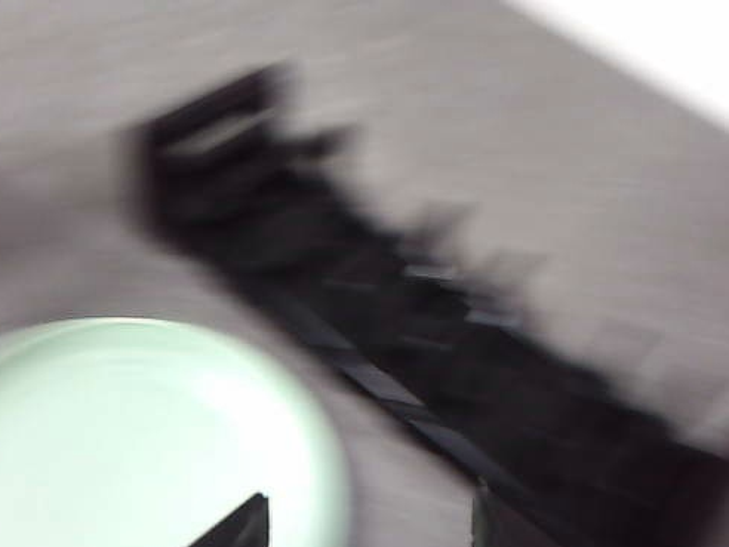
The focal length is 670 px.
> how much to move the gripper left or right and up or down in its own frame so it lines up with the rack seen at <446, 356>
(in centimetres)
It's 5 cm to the right and 8 cm down in the gripper's frame.
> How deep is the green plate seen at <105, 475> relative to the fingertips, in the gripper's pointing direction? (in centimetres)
20 cm along the approach axis.
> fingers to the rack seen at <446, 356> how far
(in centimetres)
roughly 29 cm
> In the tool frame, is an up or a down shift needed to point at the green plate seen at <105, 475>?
It's down in the gripper's frame.
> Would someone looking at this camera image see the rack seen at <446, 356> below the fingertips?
No.
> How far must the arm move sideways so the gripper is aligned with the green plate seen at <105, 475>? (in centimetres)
My estimate is 14 cm to the left.
